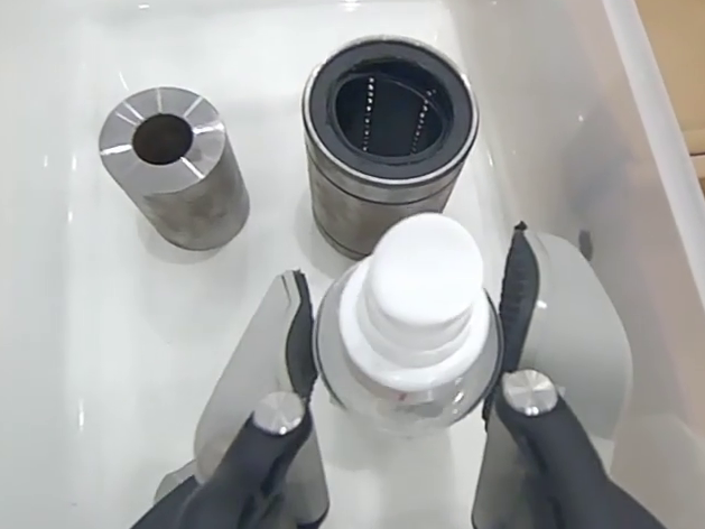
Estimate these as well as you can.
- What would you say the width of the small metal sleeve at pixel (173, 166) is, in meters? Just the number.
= 0.036
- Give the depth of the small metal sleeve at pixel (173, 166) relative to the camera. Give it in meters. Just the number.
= 0.162
